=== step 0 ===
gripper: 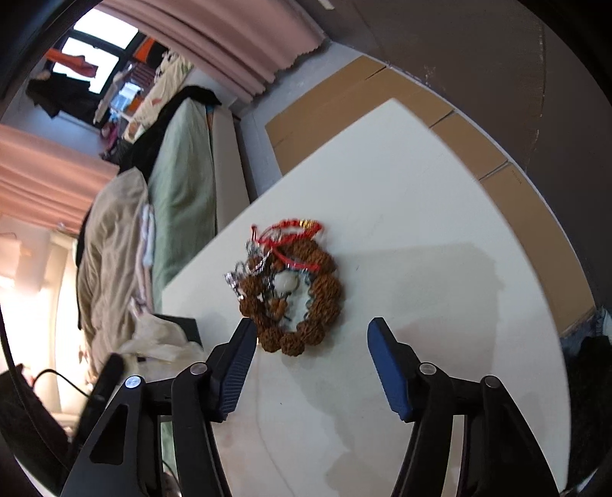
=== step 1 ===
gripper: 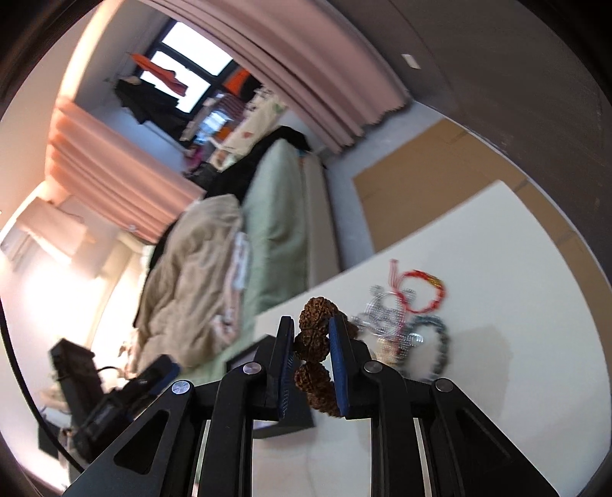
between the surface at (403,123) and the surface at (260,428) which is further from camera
The surface at (403,123).

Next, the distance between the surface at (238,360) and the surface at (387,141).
1391mm.

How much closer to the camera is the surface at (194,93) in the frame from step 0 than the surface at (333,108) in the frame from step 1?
384mm.

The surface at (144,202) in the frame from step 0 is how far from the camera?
543mm.

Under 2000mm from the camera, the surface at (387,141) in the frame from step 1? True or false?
True.

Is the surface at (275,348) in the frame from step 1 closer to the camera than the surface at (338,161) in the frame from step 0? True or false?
True.

